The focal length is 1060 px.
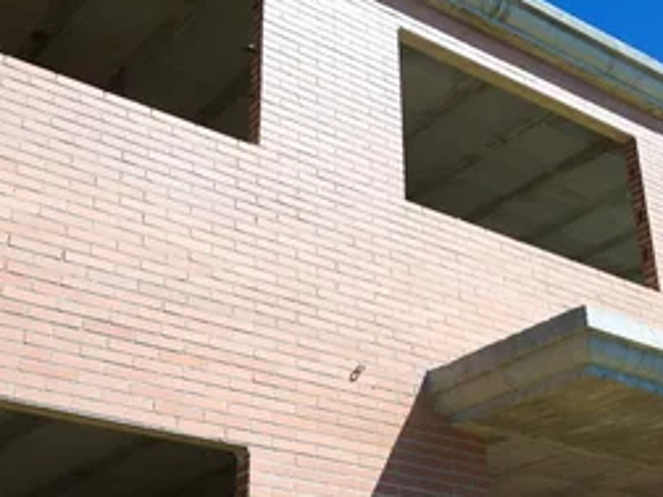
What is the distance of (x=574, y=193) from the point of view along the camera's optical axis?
35.4 ft

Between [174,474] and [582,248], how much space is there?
18.2 ft

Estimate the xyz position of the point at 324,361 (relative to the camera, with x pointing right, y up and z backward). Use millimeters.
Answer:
(-41, -669, -6281)

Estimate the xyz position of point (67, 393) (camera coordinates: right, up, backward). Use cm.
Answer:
(-131, -72, -521)

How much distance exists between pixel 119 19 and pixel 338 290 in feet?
10.7

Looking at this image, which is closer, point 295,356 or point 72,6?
point 295,356

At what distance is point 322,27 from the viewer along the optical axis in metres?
7.46

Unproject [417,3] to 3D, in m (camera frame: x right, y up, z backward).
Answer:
(0.65, 1.88, -8.25)

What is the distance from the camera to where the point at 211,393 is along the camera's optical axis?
5.71 m

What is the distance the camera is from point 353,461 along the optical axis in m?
6.12

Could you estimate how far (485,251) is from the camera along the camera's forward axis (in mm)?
7595

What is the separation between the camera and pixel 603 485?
7.56m

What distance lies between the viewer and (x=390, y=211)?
7.15 meters

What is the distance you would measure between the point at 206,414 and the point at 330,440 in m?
0.82

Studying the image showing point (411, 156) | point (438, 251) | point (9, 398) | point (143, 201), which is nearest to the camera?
point (9, 398)

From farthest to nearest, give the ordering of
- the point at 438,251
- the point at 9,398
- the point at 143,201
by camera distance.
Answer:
the point at 438,251 > the point at 143,201 > the point at 9,398

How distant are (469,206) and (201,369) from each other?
232 inches

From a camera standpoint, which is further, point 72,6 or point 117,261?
point 72,6

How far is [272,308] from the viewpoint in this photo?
620 centimetres

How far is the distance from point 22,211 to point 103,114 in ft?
2.89

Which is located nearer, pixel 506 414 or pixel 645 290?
pixel 506 414

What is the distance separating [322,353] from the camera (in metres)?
6.29

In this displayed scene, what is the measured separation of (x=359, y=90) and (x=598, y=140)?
3251mm
